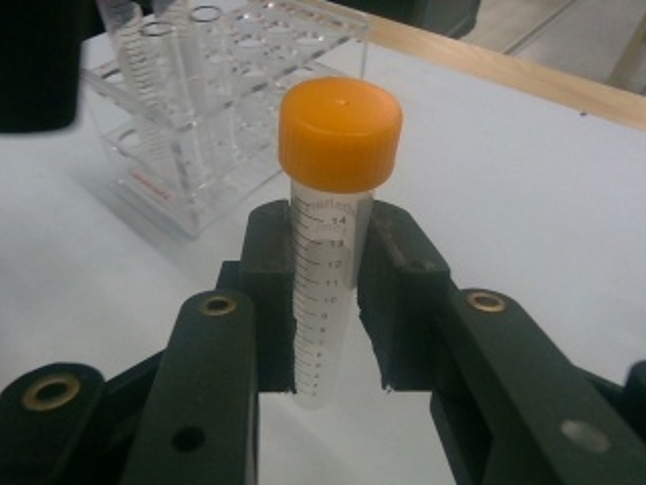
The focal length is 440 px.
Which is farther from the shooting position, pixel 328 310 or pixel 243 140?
pixel 243 140

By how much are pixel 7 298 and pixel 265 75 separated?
174 mm

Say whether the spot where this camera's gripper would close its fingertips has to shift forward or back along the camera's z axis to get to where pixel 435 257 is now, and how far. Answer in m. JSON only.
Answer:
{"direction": "back", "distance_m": 0.034}

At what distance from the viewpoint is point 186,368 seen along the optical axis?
57 mm

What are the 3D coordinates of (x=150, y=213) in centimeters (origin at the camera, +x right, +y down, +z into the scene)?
(-10.2, -1.7, 25.3)

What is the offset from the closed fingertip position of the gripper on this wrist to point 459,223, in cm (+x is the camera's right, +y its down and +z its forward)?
(7.6, -1.7, 14.4)

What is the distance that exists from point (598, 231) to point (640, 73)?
1355 mm

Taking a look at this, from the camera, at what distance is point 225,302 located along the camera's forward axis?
7.2 centimetres

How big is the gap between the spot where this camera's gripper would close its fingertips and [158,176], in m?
0.149

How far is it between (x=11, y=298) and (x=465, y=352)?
229 mm

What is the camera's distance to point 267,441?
0.565ft

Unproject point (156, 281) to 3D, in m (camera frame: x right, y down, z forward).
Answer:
(-0.086, 0.020, 0.221)

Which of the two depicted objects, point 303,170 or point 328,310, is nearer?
point 303,170

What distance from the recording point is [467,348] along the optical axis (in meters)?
0.067

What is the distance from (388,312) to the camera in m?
0.080

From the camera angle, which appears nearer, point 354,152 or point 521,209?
point 354,152

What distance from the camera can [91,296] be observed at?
0.698ft

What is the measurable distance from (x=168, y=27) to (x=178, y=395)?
0.573ft

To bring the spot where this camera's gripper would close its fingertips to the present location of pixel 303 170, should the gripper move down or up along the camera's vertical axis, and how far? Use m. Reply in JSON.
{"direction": "up", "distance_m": 0.017}

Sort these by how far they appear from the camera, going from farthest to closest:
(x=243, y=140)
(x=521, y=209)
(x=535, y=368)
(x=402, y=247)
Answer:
(x=521, y=209) → (x=243, y=140) → (x=402, y=247) → (x=535, y=368)

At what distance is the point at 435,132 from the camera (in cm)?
31.6

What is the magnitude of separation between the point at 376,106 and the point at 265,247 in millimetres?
32

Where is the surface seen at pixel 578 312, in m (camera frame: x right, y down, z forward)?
(0.123, 0.034, 0.220)

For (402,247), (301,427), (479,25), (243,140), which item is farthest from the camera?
(479,25)

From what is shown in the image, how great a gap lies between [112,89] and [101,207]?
0.076 metres

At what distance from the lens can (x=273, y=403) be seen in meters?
0.183

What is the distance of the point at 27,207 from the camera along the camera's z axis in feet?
0.826
